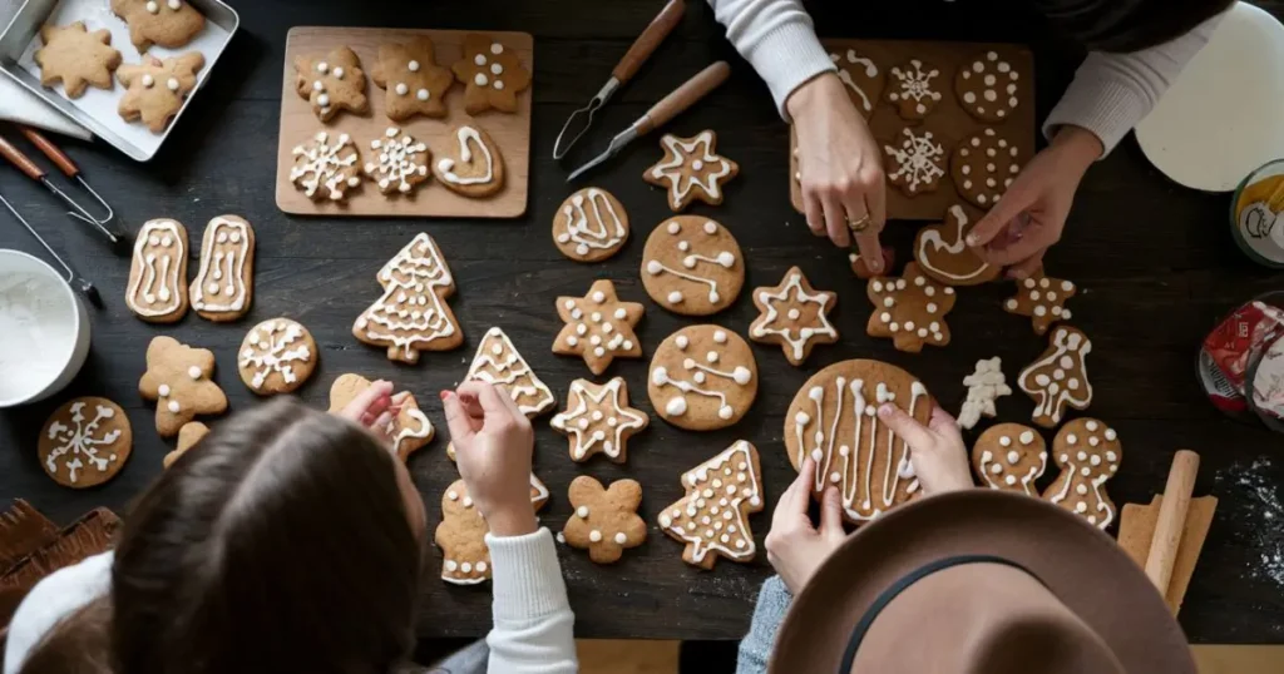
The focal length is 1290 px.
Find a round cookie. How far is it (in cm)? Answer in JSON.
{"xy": [857, 434], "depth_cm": 104.6}
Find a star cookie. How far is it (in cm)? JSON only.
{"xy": [691, 169], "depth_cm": 107.4}
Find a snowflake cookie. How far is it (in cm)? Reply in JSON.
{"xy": [85, 442], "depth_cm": 103.7}
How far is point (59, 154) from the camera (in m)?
1.072
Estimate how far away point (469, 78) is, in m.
1.087
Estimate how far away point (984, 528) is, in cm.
82.4
